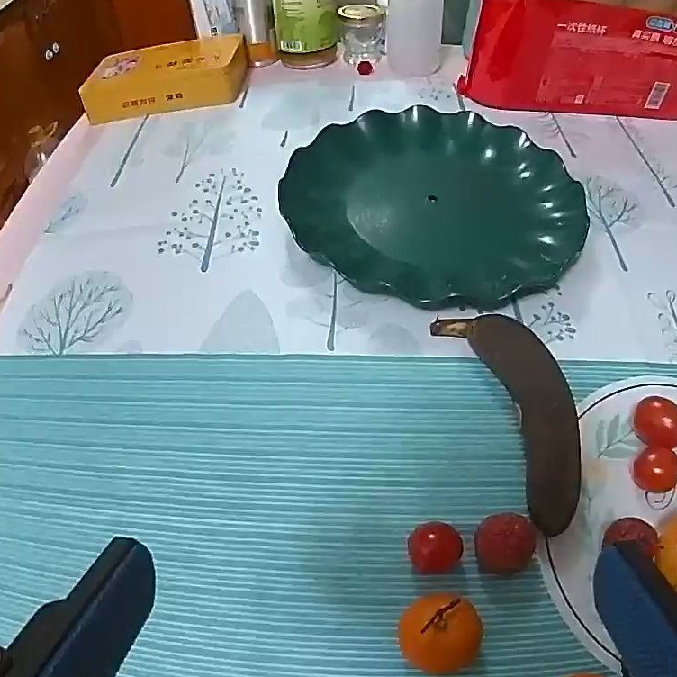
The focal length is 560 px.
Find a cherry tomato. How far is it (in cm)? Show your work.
Position in the image: (435, 547)
Opposite edges: (407, 551), (464, 544)
Size in the image = √((464 − 407)² + (551 − 544)²) = 57 px
Real size ≈ 2.9 cm
Distance = focal length × real size ÷ size in the image = 560 × 2.9 ÷ 57 = 28.5 cm
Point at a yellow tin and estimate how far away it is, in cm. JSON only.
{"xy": [165, 79], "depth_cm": 50.0}
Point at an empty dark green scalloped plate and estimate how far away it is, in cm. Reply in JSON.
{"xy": [435, 205], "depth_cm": 42.2}
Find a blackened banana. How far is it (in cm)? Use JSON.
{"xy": [538, 421], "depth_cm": 29.4}
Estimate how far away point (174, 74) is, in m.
0.50
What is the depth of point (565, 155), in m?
0.48
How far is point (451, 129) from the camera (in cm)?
46.4
